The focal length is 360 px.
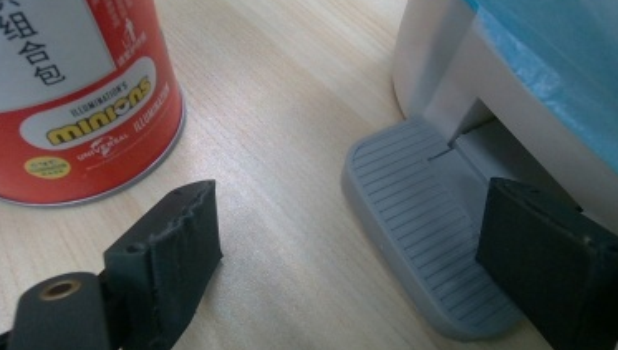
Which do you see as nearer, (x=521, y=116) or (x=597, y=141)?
(x=597, y=141)

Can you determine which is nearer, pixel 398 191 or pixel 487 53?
pixel 487 53

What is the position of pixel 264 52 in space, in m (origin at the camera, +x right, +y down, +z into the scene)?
(-0.019, -0.052, 0.154)

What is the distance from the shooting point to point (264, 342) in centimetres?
9.8

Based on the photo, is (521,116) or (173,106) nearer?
(521,116)

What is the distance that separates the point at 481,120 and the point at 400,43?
0.04m

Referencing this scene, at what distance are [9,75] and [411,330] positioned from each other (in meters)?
0.11

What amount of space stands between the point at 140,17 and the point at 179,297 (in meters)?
0.07

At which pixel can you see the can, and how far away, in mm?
(65, 82), 79 mm

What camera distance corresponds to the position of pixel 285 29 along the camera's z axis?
163 mm

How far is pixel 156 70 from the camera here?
0.10 meters

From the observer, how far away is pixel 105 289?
0.06 metres

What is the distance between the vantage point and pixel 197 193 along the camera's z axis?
0.08 meters

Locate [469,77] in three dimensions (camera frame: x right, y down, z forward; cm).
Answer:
(4.7, -2.9, 10.4)

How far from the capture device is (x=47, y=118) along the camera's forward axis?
0.271 feet

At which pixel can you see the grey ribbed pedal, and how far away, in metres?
(416, 216), 0.111 metres

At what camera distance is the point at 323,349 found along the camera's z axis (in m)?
0.10

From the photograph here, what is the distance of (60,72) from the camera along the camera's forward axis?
0.08 metres

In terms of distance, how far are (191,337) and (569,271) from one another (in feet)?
0.29
